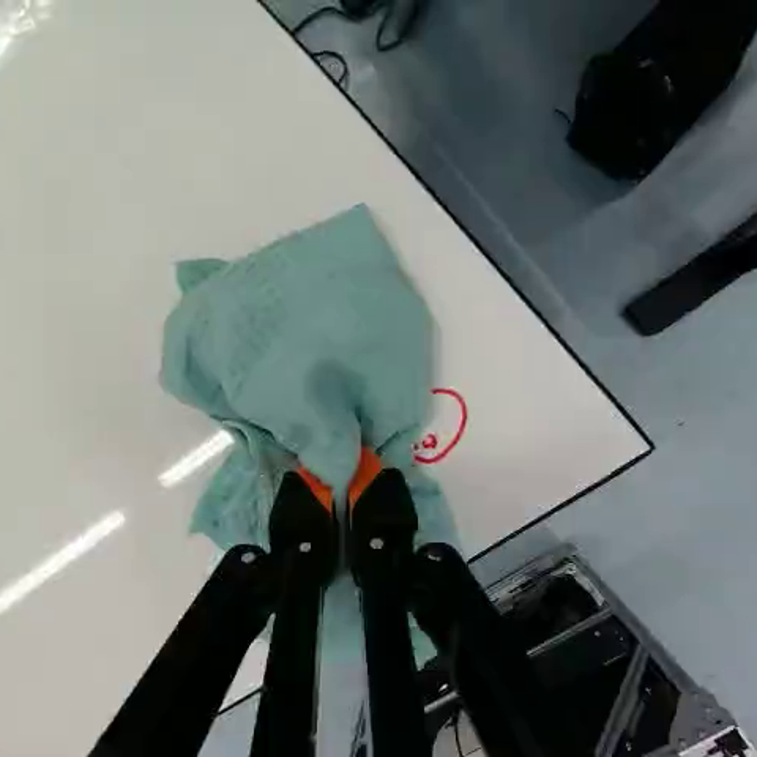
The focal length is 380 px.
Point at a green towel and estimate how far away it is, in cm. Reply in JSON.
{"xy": [297, 343], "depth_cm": 17.3}
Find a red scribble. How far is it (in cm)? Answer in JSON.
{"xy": [451, 393], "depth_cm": 20.4}
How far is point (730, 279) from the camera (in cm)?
76.1
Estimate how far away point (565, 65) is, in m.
0.891
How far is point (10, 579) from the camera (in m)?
0.287
